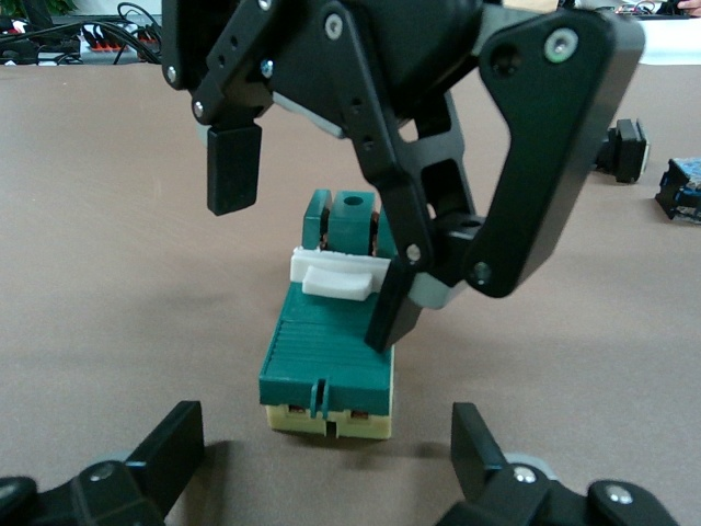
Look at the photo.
Query: How far should you strafe to line up with the white lever located at <336, 279>?
Result: 0.004 m right
Query: how much up/down does the arm need to go, in the tool frame, to face the white lever located at <336, 279> straight on
Result: 0.059 m up
